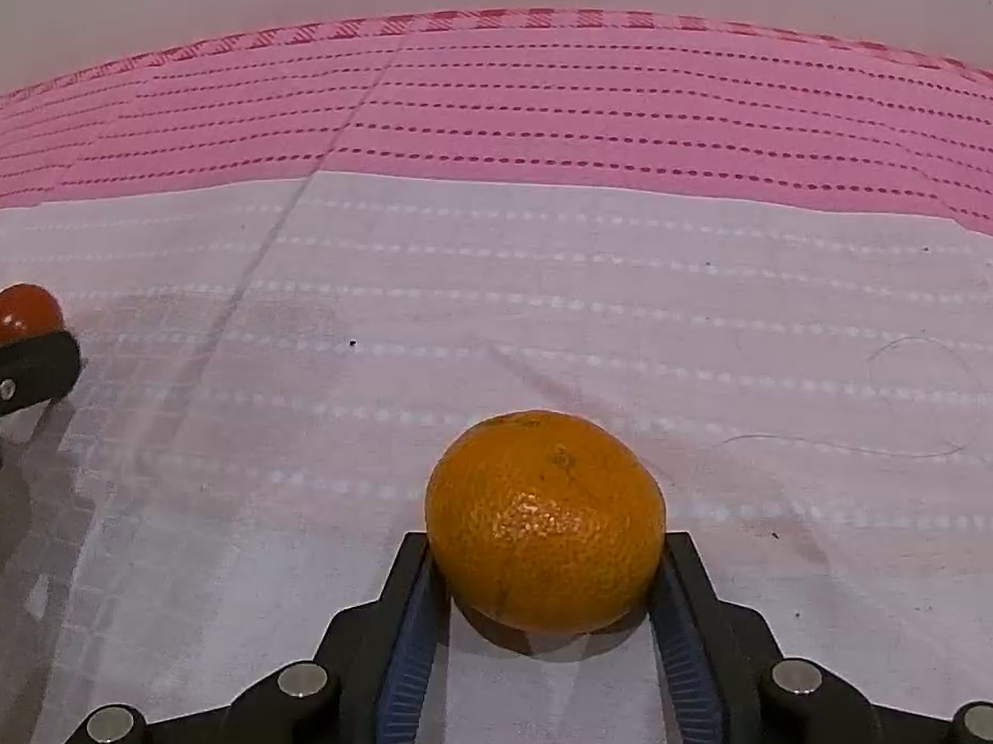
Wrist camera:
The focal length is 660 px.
Okay, the orange versus the tomato: which one's closer to the camera?
[A] the tomato
[B] the orange
B
Planning a pinch grasp: is the orange narrower than the 4 in finger gap?
[A] No
[B] Yes
B
